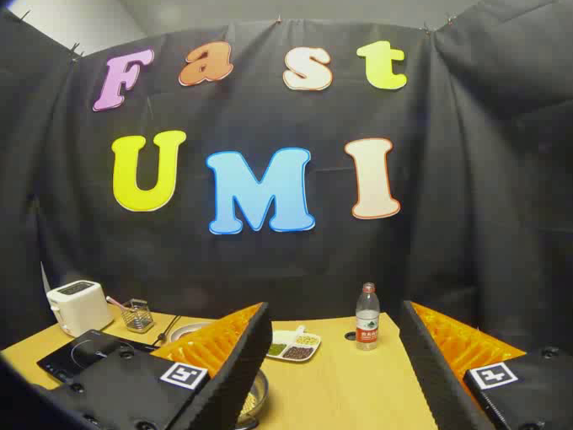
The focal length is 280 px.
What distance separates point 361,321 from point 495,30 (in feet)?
3.73

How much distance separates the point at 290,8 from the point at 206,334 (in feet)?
6.08

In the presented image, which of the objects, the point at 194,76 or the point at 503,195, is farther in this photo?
the point at 194,76

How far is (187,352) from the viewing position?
0.318 ft

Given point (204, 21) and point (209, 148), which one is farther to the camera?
point (204, 21)

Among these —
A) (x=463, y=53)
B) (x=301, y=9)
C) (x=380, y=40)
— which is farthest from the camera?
(x=301, y=9)

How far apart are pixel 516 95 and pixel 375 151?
554 millimetres

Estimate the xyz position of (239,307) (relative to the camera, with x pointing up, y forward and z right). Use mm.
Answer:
(-381, 931, -182)

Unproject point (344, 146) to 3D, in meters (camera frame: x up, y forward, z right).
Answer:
(0.281, 0.930, 0.204)

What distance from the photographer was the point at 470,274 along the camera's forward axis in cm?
77.4

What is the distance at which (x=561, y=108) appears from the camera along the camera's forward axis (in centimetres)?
35.6

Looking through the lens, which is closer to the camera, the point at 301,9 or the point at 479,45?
the point at 479,45

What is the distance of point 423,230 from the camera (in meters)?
0.88

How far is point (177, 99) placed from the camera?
924mm

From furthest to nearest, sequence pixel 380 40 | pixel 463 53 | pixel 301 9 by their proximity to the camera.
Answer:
pixel 301 9 > pixel 380 40 > pixel 463 53

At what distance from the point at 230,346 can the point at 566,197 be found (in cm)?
76.6

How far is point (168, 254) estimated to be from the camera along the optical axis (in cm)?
92.8

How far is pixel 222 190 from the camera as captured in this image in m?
0.93

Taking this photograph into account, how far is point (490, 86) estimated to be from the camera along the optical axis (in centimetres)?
59.0

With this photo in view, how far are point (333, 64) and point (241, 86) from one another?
0.39 meters

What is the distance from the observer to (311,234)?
93.1cm

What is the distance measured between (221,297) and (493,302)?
0.92 metres

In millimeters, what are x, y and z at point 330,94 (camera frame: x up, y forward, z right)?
(521, 932, 155)
